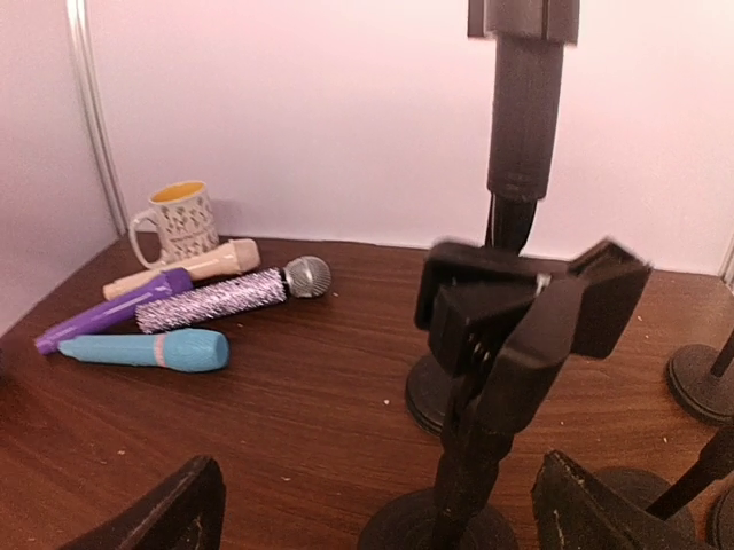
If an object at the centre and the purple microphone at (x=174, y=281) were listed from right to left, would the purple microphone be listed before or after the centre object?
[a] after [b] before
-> a
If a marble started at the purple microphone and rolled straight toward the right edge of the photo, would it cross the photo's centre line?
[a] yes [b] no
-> a
